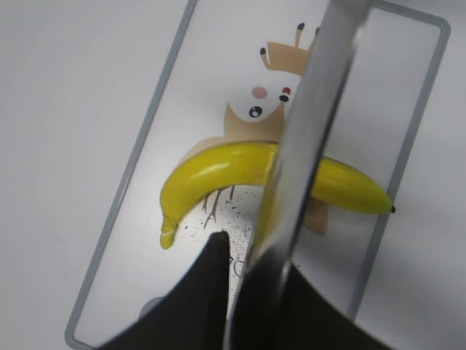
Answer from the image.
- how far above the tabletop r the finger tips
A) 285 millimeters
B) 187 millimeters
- B
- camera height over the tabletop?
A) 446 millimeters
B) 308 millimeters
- B
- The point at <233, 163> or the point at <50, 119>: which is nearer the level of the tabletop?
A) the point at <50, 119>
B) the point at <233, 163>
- A
